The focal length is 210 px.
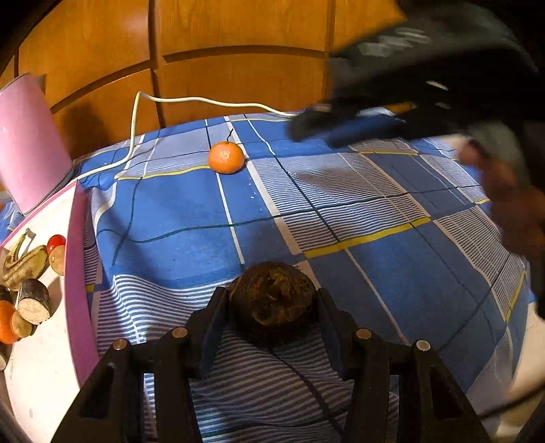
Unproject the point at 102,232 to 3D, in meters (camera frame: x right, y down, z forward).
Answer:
(-0.133, -0.004, 0.127)

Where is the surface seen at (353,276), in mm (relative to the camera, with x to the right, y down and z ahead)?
(57, 27, 136)

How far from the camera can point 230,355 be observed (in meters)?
0.091

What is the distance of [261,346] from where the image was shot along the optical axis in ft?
0.321

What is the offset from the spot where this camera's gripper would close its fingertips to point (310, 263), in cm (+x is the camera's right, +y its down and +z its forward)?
(2.8, -1.6, 1.3)

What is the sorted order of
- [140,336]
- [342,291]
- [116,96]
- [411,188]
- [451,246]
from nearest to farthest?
[140,336] → [342,291] → [451,246] → [411,188] → [116,96]

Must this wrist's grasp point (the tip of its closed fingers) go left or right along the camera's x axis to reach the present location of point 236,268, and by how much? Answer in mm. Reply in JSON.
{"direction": "left", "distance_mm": 23}

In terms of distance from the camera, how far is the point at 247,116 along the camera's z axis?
1.164 ft

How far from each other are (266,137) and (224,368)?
0.980ft

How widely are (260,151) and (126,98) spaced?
0.329m

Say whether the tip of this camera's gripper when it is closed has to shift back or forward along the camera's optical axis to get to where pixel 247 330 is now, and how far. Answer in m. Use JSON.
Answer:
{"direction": "back", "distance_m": 0.035}

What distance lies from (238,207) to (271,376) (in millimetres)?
139

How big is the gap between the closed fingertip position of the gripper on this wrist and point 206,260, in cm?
4.9

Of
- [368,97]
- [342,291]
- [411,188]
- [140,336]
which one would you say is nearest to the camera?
[368,97]

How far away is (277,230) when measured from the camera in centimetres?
16.5

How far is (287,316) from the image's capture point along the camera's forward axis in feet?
0.309

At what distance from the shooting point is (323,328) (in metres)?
0.090

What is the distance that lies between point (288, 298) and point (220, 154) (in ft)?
0.565

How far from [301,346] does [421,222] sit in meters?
0.179

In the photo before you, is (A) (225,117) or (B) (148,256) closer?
(B) (148,256)

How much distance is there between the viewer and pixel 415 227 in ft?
0.574

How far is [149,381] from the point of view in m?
0.073

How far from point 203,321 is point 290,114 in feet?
1.312

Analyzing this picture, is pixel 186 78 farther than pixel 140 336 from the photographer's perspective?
Yes

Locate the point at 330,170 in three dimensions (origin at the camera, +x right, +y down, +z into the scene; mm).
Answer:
(73, -82, 240)

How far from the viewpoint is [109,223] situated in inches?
5.42

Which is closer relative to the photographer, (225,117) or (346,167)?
(346,167)
